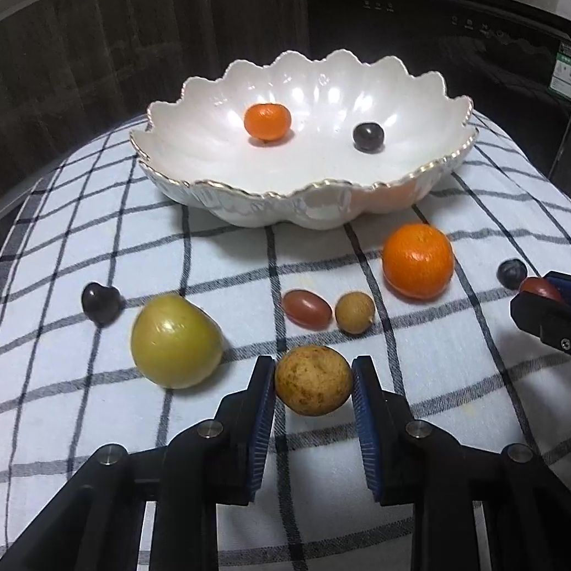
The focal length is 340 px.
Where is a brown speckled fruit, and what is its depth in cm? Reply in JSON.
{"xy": [312, 378], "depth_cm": 10.6}
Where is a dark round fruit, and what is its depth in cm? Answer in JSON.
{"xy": [101, 304], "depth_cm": 18.7}
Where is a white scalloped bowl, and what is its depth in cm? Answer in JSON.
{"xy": [190, 127], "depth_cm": 29.7}
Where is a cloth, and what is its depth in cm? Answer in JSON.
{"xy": [52, 386], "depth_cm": 16.5}
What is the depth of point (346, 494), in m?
0.132
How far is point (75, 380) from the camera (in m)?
0.169
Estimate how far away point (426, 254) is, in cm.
18.2
